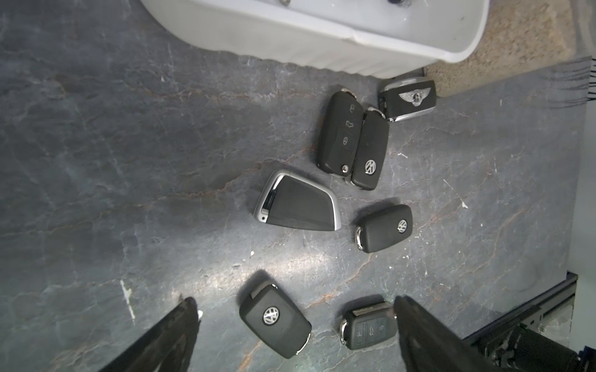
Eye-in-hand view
Compared to 2 cm, is the black car key at pixel [386, 226] wider? (yes/no) yes
